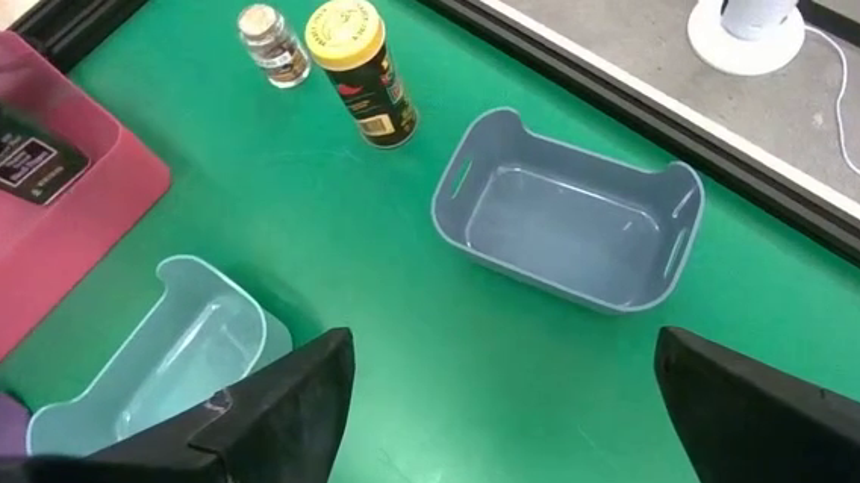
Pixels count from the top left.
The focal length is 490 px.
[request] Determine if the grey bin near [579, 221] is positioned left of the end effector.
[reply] No.
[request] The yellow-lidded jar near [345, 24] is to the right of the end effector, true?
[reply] No.
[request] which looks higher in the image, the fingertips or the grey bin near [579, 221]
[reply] In the image, the grey bin near [579, 221] appears higher than the fingertips.
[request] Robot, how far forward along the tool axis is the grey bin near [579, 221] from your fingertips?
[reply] 9.9 inches from the fingertips.
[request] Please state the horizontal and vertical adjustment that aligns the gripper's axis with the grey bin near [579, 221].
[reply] You'd move 2.7 inches right and 1.5 inches down.
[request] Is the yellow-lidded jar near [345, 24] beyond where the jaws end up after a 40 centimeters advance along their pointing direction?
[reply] No.
